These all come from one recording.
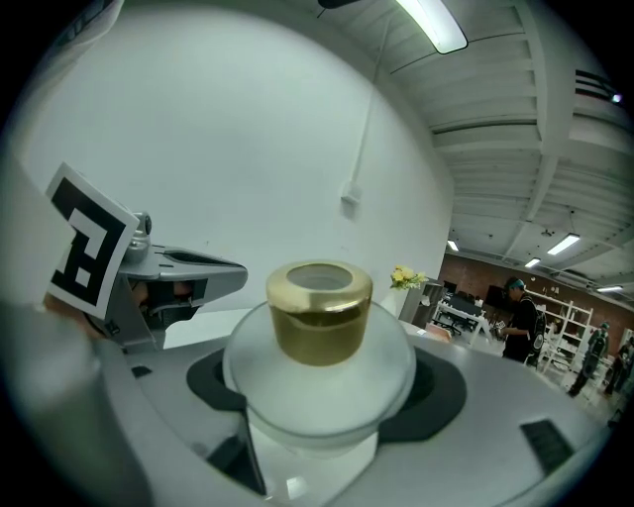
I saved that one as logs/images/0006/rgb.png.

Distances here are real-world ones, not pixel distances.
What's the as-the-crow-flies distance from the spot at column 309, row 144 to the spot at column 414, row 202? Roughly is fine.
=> Somewhere around 91 centimetres.
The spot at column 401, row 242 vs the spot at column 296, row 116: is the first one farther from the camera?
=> Yes
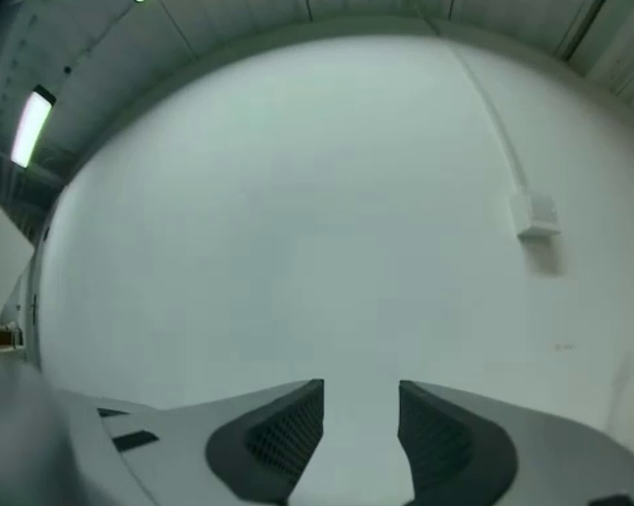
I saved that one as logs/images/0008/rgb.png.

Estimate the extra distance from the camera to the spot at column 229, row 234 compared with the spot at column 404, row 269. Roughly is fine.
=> I'd say 11 centimetres.
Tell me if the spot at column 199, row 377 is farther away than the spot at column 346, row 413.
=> Yes
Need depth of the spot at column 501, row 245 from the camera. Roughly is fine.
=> It's 26 centimetres away.
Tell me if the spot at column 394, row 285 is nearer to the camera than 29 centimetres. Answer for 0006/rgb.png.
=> No
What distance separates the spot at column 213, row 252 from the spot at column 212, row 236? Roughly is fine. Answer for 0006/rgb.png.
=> roughly 5 centimetres
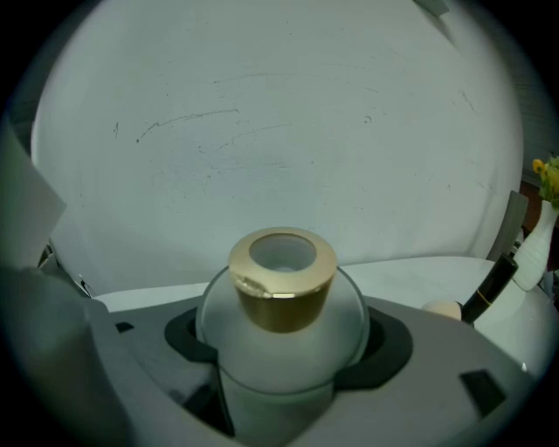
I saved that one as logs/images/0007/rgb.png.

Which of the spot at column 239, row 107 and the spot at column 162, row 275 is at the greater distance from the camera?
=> The spot at column 162, row 275, it's more distant.
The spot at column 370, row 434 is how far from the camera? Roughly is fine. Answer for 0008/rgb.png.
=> Its depth is about 24 centimetres.
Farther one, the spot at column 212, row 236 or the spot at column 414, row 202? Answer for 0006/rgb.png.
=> It would be the spot at column 414, row 202.
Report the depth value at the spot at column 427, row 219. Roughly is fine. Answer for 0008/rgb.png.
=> About 31 centimetres.
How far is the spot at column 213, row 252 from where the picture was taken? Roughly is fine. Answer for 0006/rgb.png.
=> The spot at column 213, row 252 sits about 45 centimetres away.
